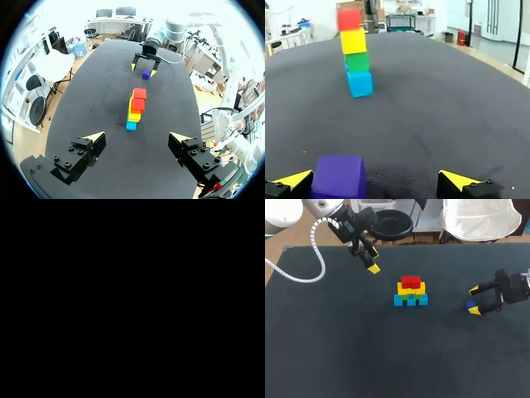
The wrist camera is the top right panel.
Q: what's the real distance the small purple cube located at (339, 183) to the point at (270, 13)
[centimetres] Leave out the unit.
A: 495.2
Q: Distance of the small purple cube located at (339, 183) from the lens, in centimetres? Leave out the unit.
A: 8.0
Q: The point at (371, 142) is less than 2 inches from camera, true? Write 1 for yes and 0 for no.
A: 0
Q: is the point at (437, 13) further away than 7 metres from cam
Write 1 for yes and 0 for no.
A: 0
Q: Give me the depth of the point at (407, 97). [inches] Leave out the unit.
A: 8.9
